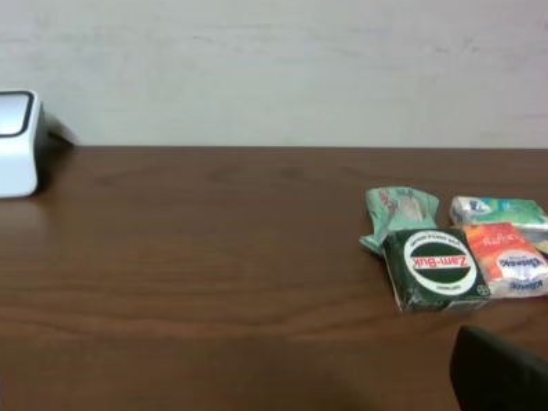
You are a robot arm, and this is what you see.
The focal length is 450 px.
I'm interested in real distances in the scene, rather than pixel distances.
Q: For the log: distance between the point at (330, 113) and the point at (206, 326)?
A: about 37.0 cm
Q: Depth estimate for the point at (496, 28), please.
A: about 58.0 cm
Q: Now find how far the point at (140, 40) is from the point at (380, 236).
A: about 36.1 cm
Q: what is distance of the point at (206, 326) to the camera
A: about 32.7 cm
